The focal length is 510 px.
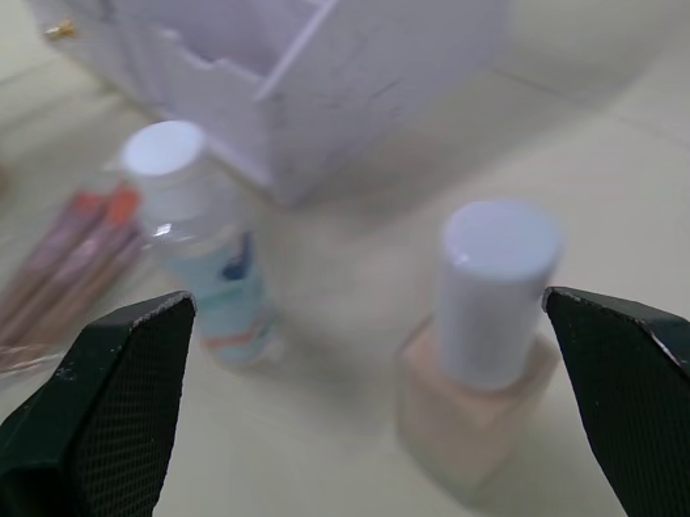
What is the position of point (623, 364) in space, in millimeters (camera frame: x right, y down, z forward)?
(42, 16, 78)

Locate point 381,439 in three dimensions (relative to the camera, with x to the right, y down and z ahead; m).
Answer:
(0.013, 0.065, 0.186)

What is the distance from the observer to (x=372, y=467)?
0.180 metres

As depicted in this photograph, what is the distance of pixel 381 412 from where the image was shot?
193 mm

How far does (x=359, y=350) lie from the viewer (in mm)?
210

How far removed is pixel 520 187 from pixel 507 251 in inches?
7.50

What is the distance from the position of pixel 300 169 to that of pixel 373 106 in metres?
0.054

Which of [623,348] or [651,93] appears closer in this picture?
[623,348]

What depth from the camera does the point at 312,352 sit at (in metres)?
0.211

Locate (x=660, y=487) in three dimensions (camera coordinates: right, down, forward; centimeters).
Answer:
(4.2, 3.1, 7.0)

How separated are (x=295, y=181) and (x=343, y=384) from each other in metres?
0.107

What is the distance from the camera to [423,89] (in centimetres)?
30.0

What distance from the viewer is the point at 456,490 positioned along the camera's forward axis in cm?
17.0

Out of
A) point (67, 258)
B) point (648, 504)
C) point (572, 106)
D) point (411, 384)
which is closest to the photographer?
point (648, 504)

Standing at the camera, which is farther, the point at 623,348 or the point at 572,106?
the point at 572,106

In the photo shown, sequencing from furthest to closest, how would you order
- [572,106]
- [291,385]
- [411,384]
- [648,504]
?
[572,106]
[291,385]
[411,384]
[648,504]

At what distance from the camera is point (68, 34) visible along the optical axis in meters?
0.331

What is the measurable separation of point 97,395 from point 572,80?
337mm

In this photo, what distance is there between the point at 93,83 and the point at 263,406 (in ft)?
0.899

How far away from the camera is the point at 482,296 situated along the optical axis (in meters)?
0.095

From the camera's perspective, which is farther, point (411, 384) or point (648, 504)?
point (411, 384)

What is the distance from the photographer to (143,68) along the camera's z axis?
28.6cm

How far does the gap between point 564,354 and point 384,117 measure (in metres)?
0.208
